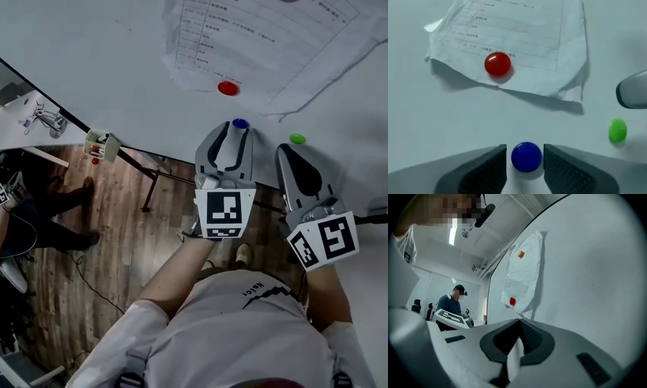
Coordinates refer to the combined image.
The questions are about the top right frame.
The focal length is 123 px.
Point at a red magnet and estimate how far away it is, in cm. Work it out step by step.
Position in the image: (497, 63)
Opposite edges: (485, 65), (511, 65)
Apparent span = 511 - 485 = 26 px
Physical span ≈ 2.8 cm
Distance = focal length × physical span / apparent span = 123 × 2.8 / 26 = 13.2 cm
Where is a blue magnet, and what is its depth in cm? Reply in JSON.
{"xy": [526, 155], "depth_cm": 10.8}
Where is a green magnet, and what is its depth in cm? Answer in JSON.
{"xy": [617, 131], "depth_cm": 12.2}
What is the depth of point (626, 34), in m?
0.191
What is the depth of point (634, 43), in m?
0.185
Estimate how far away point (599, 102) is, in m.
0.139
